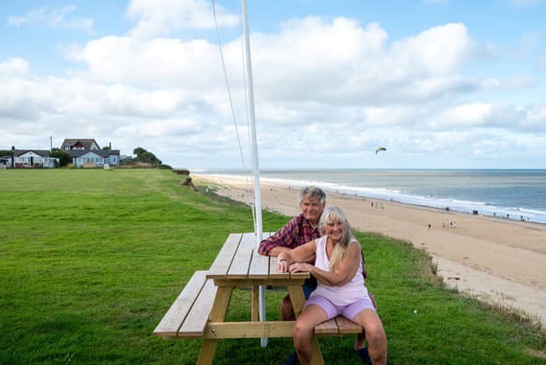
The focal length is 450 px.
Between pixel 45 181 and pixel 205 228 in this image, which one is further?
pixel 45 181

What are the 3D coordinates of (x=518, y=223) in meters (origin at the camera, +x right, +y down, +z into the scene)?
(17.31, 2.93, 30.33)

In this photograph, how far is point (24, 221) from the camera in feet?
52.5

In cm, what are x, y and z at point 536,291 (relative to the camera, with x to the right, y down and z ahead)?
(653, 270, 1072)

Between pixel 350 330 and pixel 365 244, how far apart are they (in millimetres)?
8658

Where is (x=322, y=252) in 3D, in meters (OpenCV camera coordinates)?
(0.54, 0.73, 4.80)

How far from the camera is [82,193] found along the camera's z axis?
2566cm

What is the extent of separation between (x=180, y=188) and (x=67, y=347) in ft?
88.1

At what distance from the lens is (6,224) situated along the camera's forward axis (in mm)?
15419

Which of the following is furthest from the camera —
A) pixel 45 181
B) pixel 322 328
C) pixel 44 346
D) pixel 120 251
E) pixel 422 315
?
pixel 45 181

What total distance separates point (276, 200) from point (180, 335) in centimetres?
3869

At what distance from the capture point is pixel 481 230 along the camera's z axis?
86.1ft

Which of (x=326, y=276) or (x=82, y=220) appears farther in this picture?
(x=82, y=220)

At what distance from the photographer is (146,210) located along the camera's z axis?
19.3 meters

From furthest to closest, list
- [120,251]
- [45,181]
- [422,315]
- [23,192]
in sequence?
[45,181] → [23,192] → [120,251] → [422,315]

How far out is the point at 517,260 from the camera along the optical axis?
16.6m

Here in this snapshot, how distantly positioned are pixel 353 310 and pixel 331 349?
1.17m

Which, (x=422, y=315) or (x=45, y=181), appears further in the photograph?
(x=45, y=181)

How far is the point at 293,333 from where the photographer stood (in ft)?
14.9

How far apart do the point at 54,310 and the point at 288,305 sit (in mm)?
3631

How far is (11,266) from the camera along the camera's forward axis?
32.0ft

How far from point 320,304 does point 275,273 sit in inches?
26.1

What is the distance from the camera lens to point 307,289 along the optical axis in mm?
5647
